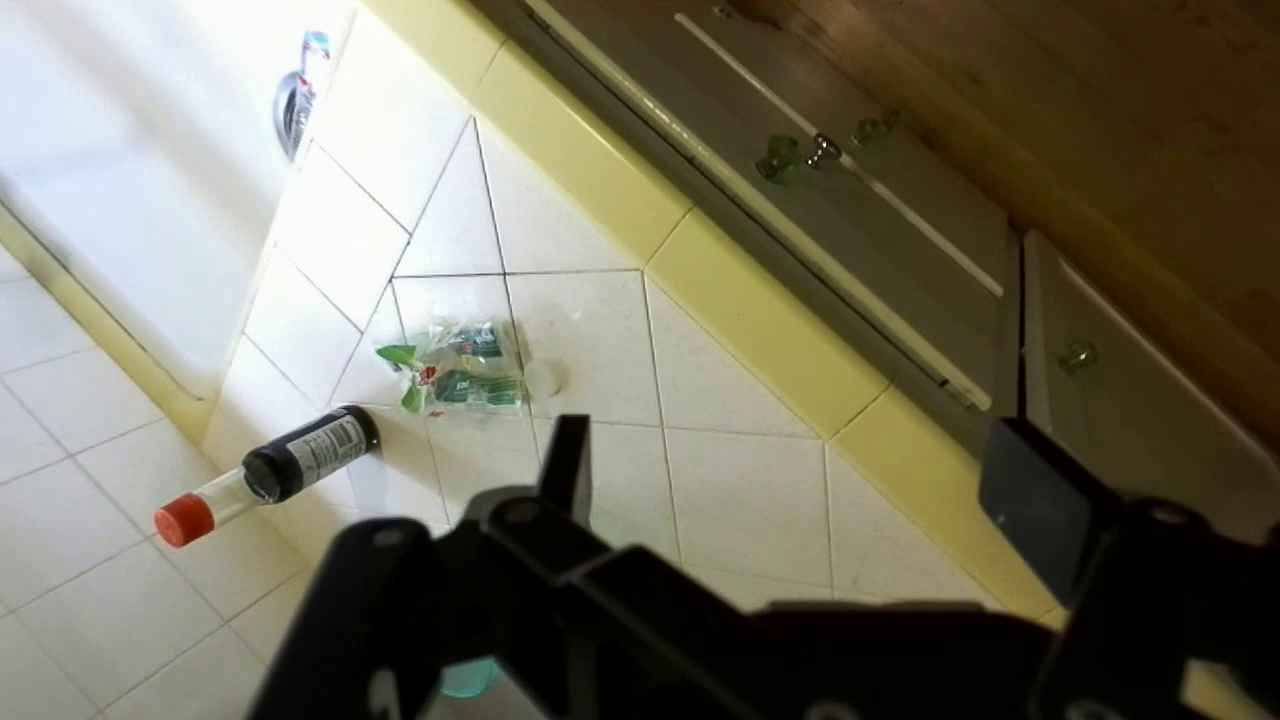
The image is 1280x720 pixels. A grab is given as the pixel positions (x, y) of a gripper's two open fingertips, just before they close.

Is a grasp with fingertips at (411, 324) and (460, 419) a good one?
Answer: Yes

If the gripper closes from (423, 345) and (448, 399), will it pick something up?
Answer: No

